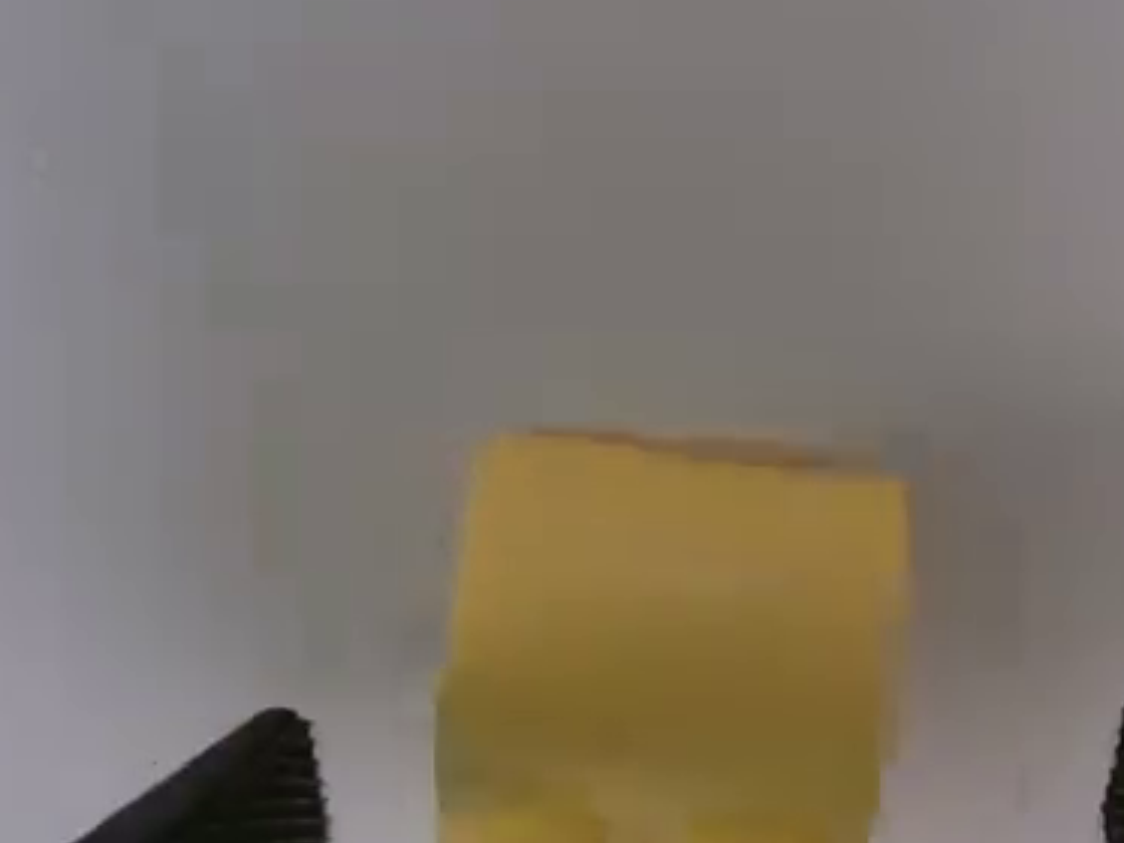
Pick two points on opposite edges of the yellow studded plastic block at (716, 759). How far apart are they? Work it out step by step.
Real size ≈ 3.1 cm
Edges: (435, 725), (881, 780)
Apparent size = √((881 - 435)² + (780 - 725)²) = 449 px
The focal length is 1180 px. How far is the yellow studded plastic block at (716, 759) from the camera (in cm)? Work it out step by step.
Distance from the camera = focal length · real size / apparent size = 1180 · 3.1 / 449 = 8.1 cm
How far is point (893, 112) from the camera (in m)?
0.080
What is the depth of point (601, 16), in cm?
7.7
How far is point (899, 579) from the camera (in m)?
0.085
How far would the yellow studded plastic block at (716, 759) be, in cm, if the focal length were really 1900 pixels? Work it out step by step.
Distance from the camera = focal length · real size / apparent size = 1900 · 3.1 / 449 = 13.1 cm
